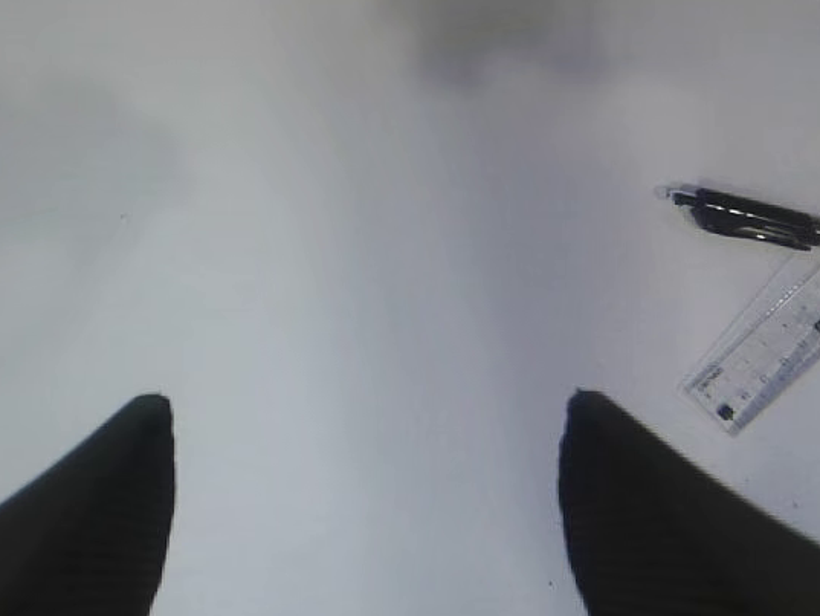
To push the pen near x=750, y=217 away from the gripper, which side of it should your hand go on, right or left, as seen from the camera? left
Which of the ruler near x=779, y=350 or the pen near x=750, y=217 would a wiper moving downward from the image's top border reach sooner? the pen
Which word, right or left, makes 'the pen near x=750, y=217 is not to the ___ of the gripper' false from the camera's view? right
If the gripper moved right, as seen from its wrist camera, would that carry it toward the ruler near x=779, y=350? yes
